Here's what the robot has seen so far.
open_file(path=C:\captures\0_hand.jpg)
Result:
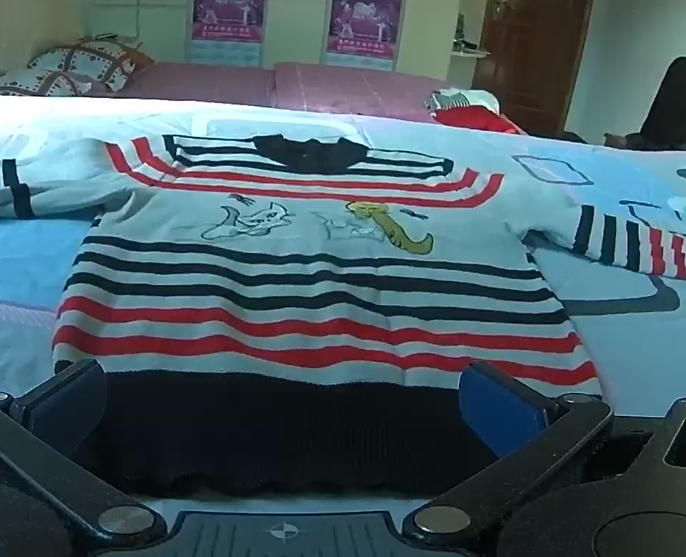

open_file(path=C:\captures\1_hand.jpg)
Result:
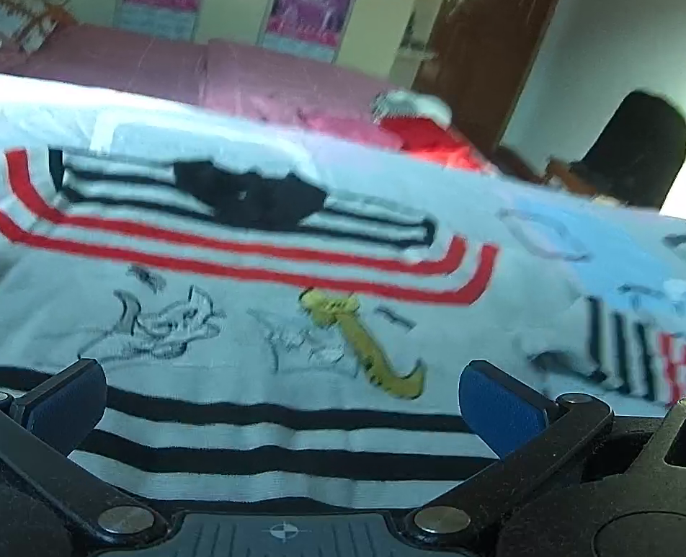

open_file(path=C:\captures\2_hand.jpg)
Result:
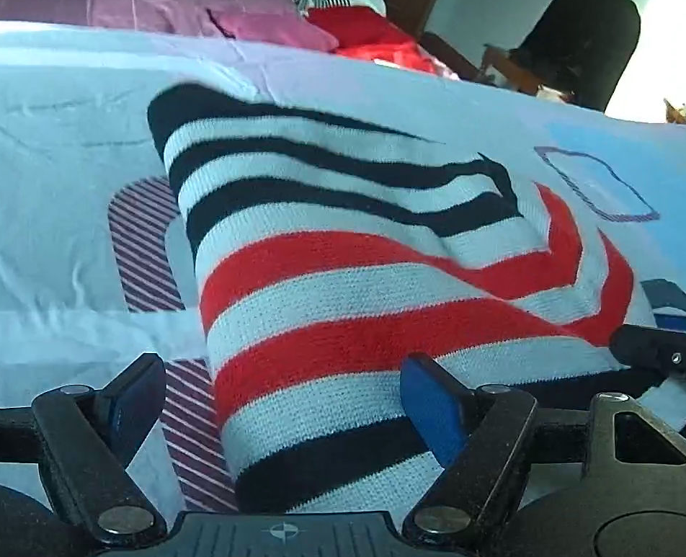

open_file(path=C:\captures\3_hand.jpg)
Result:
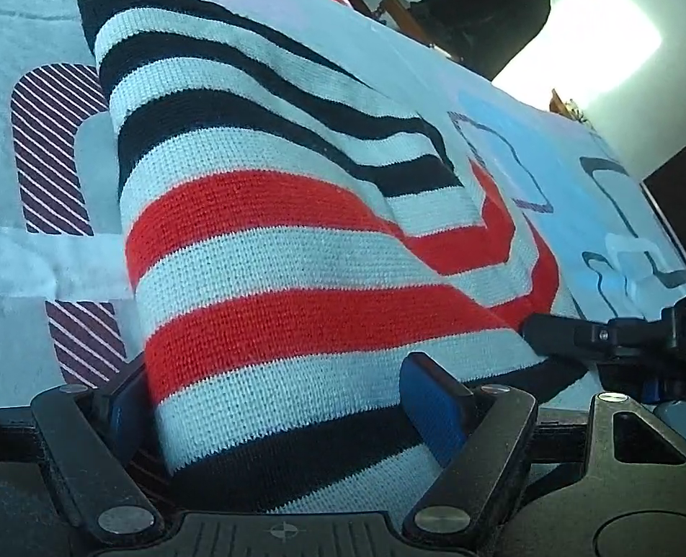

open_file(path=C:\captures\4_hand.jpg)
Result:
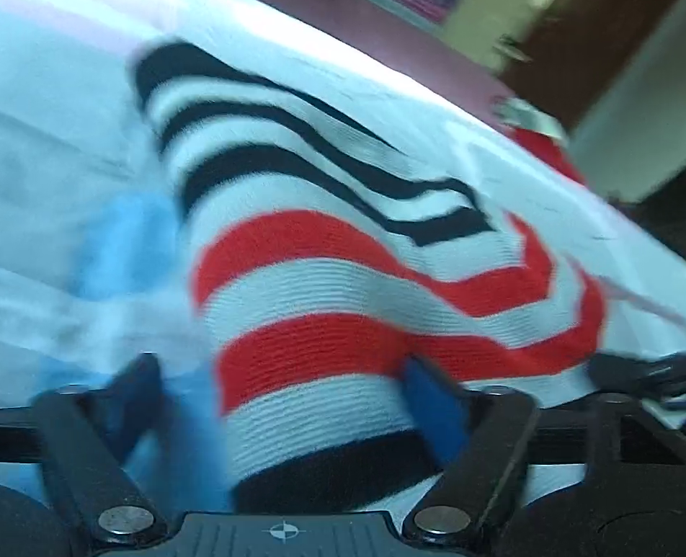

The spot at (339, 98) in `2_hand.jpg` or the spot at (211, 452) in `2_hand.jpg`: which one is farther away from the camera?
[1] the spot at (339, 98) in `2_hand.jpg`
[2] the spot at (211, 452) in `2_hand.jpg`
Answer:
1
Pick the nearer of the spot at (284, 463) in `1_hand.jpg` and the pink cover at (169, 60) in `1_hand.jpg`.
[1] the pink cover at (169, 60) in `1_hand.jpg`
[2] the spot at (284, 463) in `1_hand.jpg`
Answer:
2
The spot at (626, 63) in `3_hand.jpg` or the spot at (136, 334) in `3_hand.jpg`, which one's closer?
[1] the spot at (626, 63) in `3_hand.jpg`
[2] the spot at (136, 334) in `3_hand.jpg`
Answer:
2
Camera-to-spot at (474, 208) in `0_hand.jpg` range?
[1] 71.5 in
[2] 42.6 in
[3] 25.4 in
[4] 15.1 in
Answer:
3
